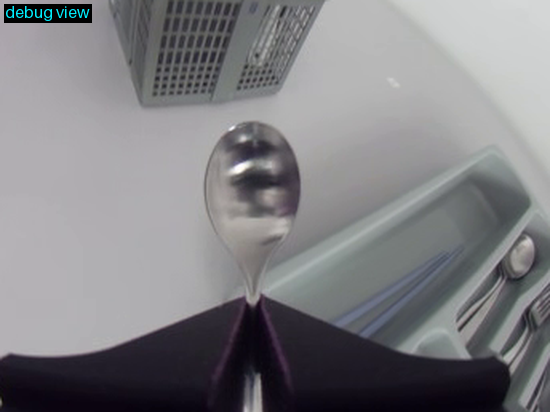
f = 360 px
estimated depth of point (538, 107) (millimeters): 515
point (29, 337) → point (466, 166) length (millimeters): 374
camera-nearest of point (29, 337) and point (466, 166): point (29, 337)
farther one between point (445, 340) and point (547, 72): point (547, 72)
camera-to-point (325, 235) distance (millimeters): 283
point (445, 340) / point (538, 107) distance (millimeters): 540
